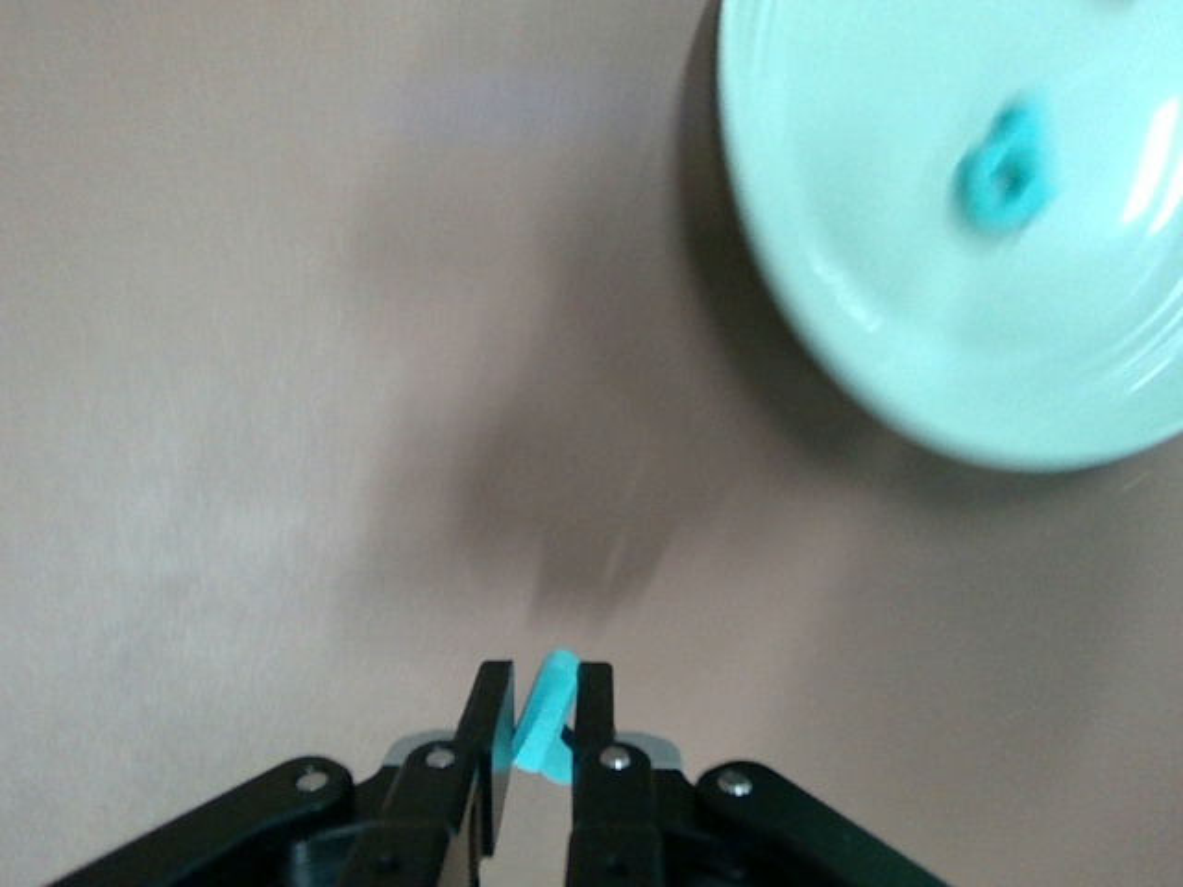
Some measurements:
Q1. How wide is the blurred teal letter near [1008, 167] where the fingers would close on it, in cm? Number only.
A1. 2.3

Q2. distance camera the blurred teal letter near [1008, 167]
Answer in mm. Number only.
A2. 197

